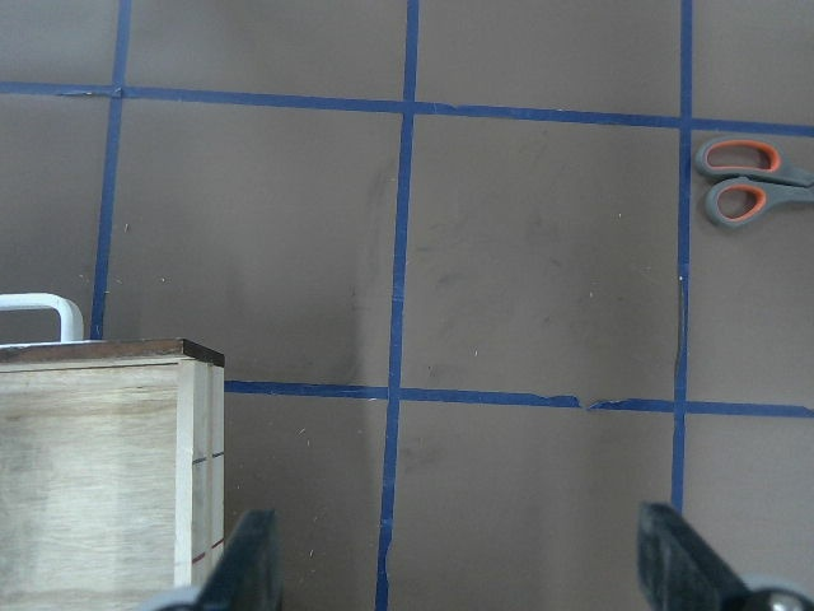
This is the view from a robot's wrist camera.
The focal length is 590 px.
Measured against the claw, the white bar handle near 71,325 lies left.
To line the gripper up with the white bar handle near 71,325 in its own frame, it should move 21cm left and 3cm up.
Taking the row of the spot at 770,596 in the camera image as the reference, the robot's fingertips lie above it.
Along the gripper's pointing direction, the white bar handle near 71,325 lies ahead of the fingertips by 19cm.
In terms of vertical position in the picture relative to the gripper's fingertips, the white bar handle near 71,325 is further up.
